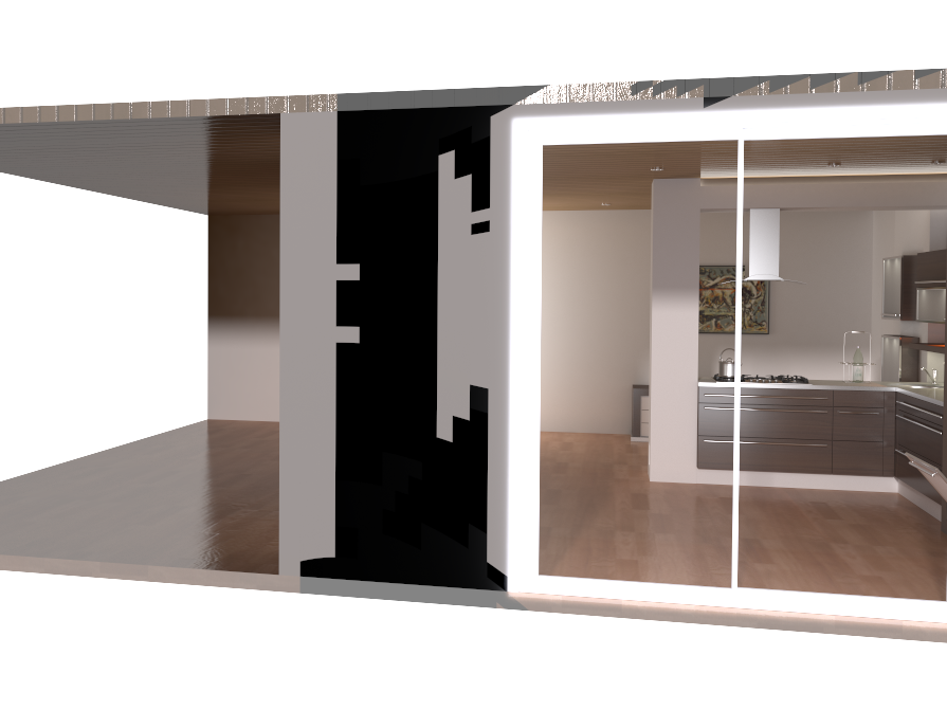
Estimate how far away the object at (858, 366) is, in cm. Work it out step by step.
Endpoints: (858, 346), (856, 382)
Physical size ~ 32.2 cm
Apparent size = sqrt((858 - 856)**2 + (382 - 346)**2) = 36 px
Focal length ~ 940 px
Distance from the camera = focal length * physical size / apparent size = 940 * 32.2 / 36 = 840.8 cm
